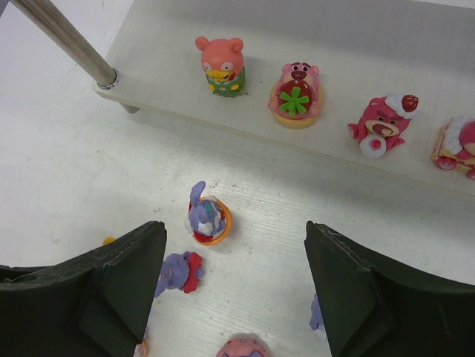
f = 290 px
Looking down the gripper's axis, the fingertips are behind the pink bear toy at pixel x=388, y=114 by ten centimetres.
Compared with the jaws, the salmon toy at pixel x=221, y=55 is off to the left.
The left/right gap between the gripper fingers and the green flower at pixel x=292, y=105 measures five centimetres to the right.
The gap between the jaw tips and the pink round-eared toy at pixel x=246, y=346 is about twenty centimetres.
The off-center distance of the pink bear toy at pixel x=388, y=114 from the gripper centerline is twelve centimetres to the right.
